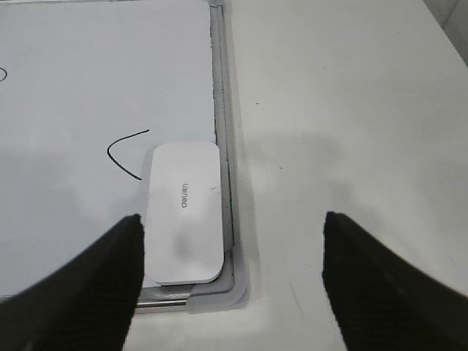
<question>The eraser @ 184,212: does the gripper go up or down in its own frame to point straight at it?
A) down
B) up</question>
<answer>A</answer>
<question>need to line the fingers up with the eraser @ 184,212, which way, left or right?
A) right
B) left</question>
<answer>B</answer>
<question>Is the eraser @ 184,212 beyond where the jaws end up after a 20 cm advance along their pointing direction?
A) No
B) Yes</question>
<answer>A</answer>
